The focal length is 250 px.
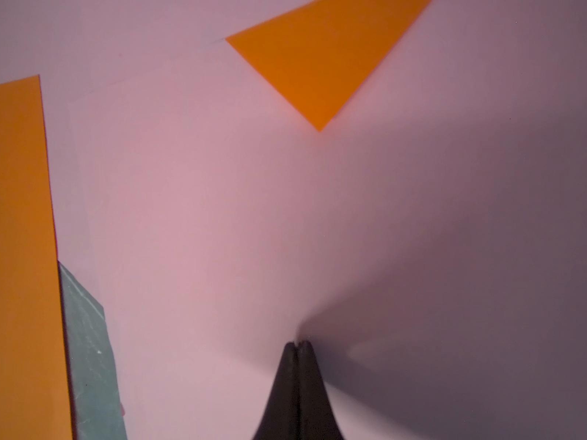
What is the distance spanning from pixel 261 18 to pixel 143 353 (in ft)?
0.53

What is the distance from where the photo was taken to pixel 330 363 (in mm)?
98

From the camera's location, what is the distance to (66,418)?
0.17 meters

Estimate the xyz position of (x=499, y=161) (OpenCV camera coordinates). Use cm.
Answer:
(6.0, -1.6, 7.0)

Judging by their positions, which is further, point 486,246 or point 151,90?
point 151,90

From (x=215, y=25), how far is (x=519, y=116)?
11.0 cm

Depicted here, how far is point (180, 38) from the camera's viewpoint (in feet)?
0.35

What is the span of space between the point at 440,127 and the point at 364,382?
8.8 cm

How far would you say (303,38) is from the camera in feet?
0.28

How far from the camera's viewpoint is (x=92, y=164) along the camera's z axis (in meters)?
0.14

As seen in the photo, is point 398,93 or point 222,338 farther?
point 222,338

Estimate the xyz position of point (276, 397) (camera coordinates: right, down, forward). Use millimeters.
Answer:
(-5, 45, 69)

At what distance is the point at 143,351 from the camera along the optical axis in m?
0.14

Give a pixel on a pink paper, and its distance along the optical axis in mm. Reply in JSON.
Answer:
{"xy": [201, 228], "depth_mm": 113}

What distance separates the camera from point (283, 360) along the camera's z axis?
0.08 m

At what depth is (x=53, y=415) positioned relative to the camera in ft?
0.59

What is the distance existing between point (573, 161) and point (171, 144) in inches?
5.55

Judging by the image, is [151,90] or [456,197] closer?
[456,197]
